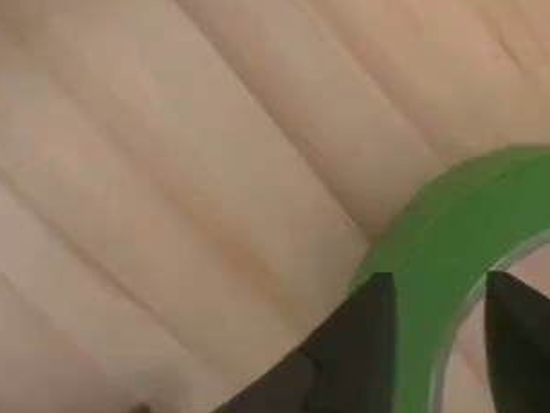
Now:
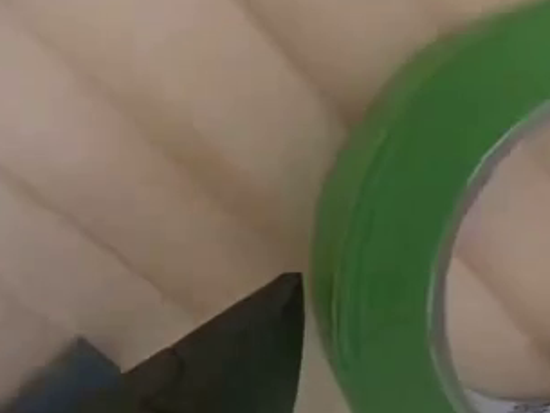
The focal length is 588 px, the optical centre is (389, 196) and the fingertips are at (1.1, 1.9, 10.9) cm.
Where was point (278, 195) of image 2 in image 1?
[307, 293]
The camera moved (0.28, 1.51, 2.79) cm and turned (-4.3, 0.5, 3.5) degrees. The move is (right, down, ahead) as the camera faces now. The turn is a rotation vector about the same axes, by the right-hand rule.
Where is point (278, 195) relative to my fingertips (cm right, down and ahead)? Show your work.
Same point in image 1: (307, 293)
Lens distortion: small
Corrected for the turn = (307, 293) rotated by (4.3, -0.5, -3.5) degrees = (307, 253)
Parallax in y = 253 − 195 = 58 px
Pixels from centre = 253 − 196 = 57 px
Depth = (focal length × move down − pixels from centre × move ahead) / parallax = (588 × 1.51 − 57 × 2.79) / 58 = (887.88 − 159.03) / 58 = 728.85 / 58 = 12.6 cm
Right of the camera = (x − centre x) × depth / focal length = (278 − 389) × 12.6 / 588 = -2.4 cm
Down from the camera = (y − centre y) × depth / focal length = (195 − 196) × 12.6 / 588 = 0.0 cm
Offset = (right, down, depth) − fingertips = (-2.4, 0.0, 12.6) − (1.1, 1.9, 10.9) = (-3.5, -1.9, 1.7) cm
Between the fingers? no
